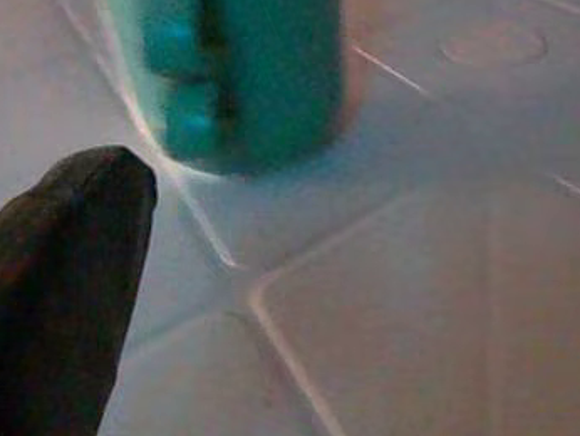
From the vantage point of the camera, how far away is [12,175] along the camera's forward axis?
0.256 meters

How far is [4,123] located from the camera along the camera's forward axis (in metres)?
0.292

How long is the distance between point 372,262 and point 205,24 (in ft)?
0.270

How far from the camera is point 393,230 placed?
20.1 cm

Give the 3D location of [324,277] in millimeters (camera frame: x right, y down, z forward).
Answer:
(10, 16, 190)

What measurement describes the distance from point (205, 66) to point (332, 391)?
0.096 metres

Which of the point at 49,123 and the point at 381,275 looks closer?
the point at 381,275

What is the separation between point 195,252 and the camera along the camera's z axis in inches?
8.08

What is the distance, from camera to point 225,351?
0.173 metres

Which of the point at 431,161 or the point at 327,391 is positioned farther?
the point at 431,161

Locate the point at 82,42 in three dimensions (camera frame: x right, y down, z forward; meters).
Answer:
(-0.111, -0.094, 0.360)

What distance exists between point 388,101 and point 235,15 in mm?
89

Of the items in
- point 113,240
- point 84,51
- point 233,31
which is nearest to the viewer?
point 113,240

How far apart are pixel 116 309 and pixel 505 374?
10.1 centimetres

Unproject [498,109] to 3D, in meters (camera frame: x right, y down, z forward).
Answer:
(0.078, -0.041, 0.248)

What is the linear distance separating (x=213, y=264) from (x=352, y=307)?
0.147 ft

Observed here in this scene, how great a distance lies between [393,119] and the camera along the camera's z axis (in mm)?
252

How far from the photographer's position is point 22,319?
0.218 ft

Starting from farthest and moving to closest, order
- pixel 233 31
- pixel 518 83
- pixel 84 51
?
pixel 84 51, pixel 518 83, pixel 233 31

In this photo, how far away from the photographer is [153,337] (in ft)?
0.592

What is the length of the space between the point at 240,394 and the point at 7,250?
10.0 cm

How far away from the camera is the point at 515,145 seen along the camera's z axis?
22.9cm

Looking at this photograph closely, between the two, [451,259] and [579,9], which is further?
[579,9]
